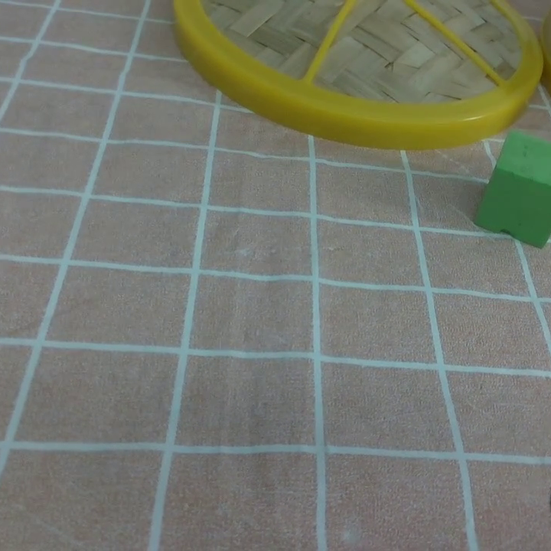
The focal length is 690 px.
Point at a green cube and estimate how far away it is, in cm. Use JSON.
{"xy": [526, 188], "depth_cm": 30.4}
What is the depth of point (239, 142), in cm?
33.4
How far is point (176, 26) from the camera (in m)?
0.381
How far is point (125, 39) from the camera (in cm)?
37.8
